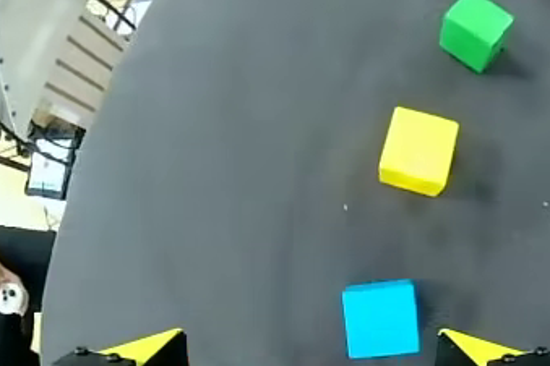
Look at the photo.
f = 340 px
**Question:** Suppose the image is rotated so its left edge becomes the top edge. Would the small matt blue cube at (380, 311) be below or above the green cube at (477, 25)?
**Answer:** Above

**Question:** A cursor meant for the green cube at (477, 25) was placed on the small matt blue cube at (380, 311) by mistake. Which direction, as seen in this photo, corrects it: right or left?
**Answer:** Right

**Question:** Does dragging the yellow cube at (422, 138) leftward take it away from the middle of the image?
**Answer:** No

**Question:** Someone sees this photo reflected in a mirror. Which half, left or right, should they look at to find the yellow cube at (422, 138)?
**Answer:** Left

